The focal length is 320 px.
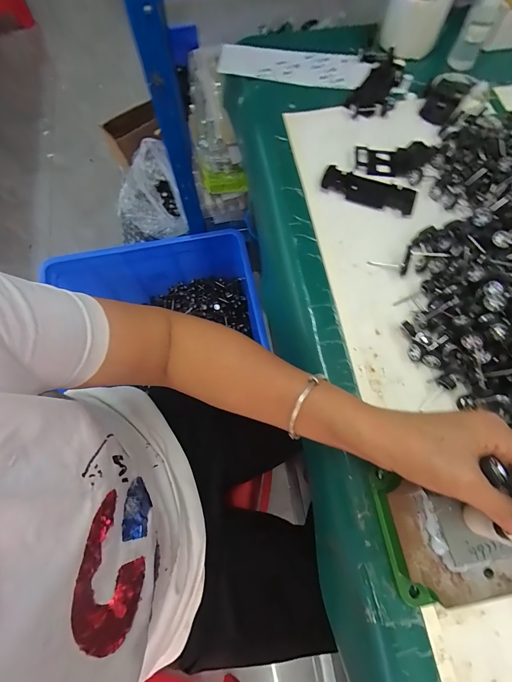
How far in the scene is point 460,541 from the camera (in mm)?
260

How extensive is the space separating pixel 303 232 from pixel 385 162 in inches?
6.82

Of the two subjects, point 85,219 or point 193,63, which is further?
point 85,219

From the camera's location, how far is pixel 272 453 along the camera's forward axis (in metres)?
0.57

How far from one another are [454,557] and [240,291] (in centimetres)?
97.5

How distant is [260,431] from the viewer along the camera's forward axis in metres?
0.56

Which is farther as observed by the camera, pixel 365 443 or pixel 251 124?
pixel 251 124

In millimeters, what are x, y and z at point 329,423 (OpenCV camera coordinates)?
(59, 67, 256)

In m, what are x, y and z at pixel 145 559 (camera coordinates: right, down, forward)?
(-0.087, 0.173, 0.253)

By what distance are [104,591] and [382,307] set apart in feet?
1.19

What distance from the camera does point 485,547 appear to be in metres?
0.26

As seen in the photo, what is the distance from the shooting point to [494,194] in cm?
40.3

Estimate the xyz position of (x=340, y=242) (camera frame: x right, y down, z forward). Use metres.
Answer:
(0.108, -0.125, 0.406)

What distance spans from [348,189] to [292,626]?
0.61 meters

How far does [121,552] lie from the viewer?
23.9 cm

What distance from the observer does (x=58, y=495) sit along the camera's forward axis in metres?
0.19

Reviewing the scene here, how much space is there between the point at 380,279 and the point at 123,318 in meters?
0.29

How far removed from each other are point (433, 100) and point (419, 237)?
251 mm

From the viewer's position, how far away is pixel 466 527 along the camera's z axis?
0.26m

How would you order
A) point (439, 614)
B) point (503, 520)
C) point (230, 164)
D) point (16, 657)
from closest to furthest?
point (16, 657) < point (503, 520) < point (439, 614) < point (230, 164)

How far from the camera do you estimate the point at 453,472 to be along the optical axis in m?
0.21

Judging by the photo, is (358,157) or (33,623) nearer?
(33,623)

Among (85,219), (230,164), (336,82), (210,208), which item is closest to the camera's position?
(336,82)
